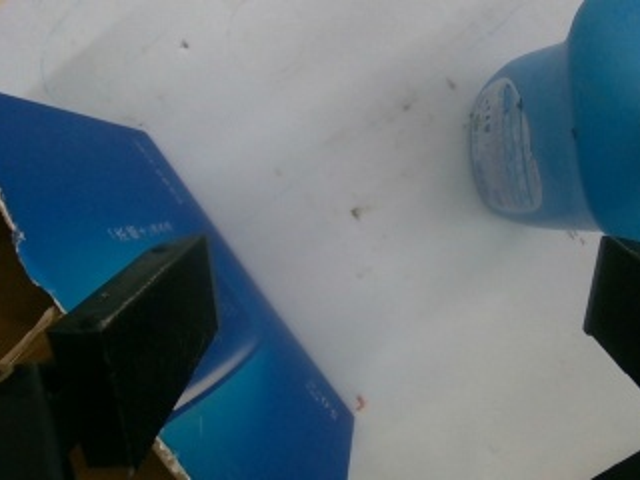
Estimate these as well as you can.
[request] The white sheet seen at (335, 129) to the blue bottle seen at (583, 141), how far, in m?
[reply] 0.181
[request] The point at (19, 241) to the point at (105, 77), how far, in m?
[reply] 0.192
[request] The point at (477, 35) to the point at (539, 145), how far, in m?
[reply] 0.144
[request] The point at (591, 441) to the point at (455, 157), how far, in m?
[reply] 0.223
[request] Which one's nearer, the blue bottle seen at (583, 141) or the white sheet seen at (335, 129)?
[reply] blue bottle
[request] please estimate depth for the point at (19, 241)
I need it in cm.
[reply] 14.6
